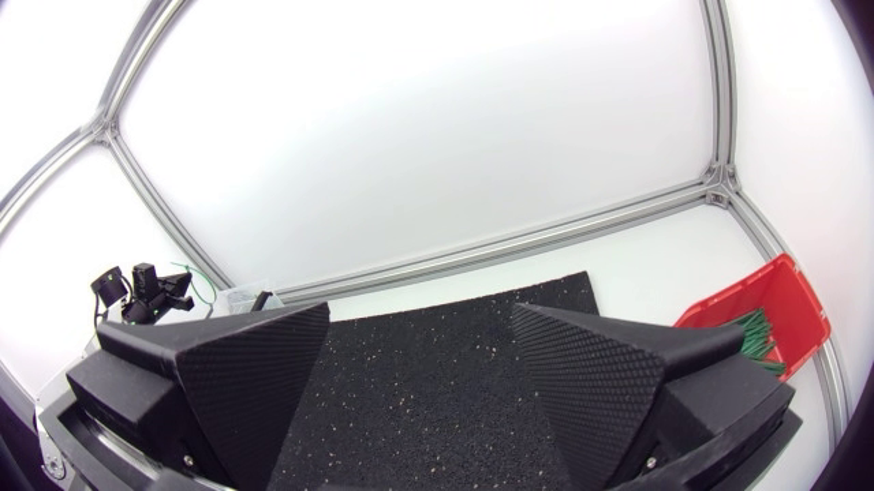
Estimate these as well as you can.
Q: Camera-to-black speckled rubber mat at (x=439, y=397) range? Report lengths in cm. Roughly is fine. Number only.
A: 42
